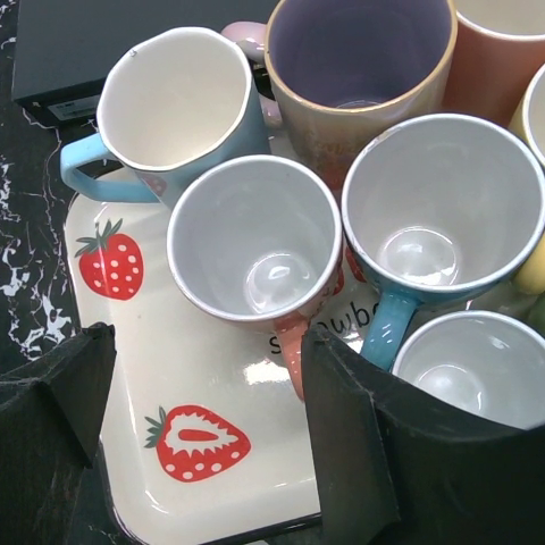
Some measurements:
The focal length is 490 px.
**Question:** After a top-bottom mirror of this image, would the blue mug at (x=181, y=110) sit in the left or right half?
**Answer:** left

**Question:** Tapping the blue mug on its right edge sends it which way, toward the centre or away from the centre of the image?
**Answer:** away from the centre

